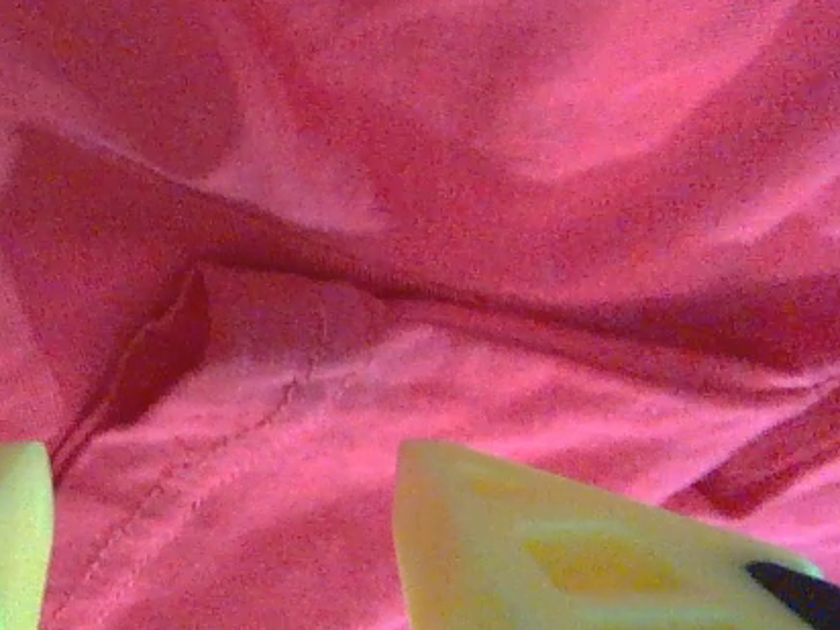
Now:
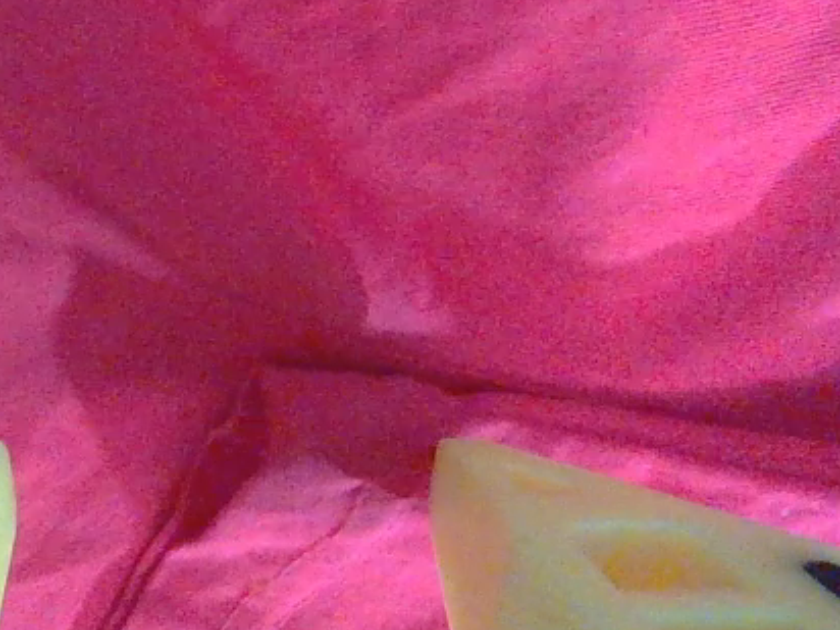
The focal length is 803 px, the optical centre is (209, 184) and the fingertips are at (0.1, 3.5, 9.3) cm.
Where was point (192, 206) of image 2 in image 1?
[149, 95]
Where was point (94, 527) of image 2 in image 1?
[25, 408]
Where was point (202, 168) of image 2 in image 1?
[164, 57]
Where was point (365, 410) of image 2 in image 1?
[304, 315]
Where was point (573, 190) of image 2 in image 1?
[512, 110]
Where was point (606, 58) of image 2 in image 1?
out of view
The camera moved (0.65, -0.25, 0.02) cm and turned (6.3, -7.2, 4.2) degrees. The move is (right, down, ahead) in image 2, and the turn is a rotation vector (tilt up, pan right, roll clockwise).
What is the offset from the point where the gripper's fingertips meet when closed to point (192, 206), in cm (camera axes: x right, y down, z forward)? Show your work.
Same point in image 1: (149, 95)
Lens distortion: small
Without the rotation = (149, 95) rotated by (-6.3, 7.2, -4.2) degrees = (247, 185)
Parallax in x = 247 − 192 = 55 px
Pixels from centre = 247 − 209 = 38 px
Depth = (focal length × move right − pixels from centre × move ahead) / parallax = (803 × 0.65 − 38 × 0.02) / 55 = (521.95 − 0.76) / 55 = 521.19 / 55 = 9.5 cm
Right of the camera = (x − centre x) × depth / focal length = (192 − 209) × 9.5 / 803 = -0.2 cm
Down from the camera = (y − centre y) × depth / focal length = (206 − 184) × 9.5 / 803 = 0.3 cm
Offset = (right, down, depth) − fingertips = (-0.2, 0.3, 9.5) − (0.1, 3.5, 9.3) = (-0.3, -3.2, 0.2) cm
Between the fingers? no
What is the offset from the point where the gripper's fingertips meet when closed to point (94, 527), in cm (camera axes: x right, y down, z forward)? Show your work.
Same point in image 1: (25, 408)
Lens distortion: small
Without the rotation = (25, 408) rotated by (-6.3, 7.2, -4.2) degrees = (144, 511)
Parallax in x = 144 − 94 = 50 px
Pixels from centre = 144 − 209 = -65 px
Depth = (focal length × move right − pixels from centre × move ahead) / parallax = (803 × 0.65 − (-65) × 0.02) / 50 = (521.95 − (-1.3)) / 50 = 523.25 / 50 = 10.5 cm
Right of the camera = (x − centre x) × depth / focal length = (94 − 209) × 10.5 / 803 = -1.5 cm
Down from the camera = (y − centre y) × depth / focal length = (527 − 184) × 10.5 / 803 = 4.5 cm
Offset = (right, down, depth) − fingertips = (-1.5, 4.5, 10.5) − (0.1, 3.5, 9.3) = (-1.6, 1.0, 1.2) cm
Between the fingers? maybe
